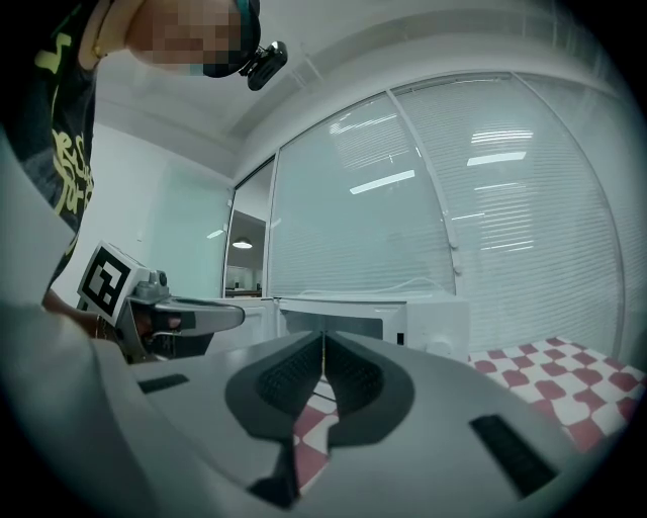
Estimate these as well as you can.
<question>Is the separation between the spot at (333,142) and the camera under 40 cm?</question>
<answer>no</answer>
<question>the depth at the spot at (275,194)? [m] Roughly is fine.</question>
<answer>1.23 m</answer>
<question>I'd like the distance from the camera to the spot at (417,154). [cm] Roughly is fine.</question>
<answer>63 cm</answer>
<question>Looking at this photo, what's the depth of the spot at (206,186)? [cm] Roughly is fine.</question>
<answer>154 cm</answer>
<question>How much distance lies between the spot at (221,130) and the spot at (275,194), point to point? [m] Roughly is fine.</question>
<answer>1.85 m</answer>
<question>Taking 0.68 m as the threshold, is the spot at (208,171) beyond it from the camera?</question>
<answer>yes</answer>
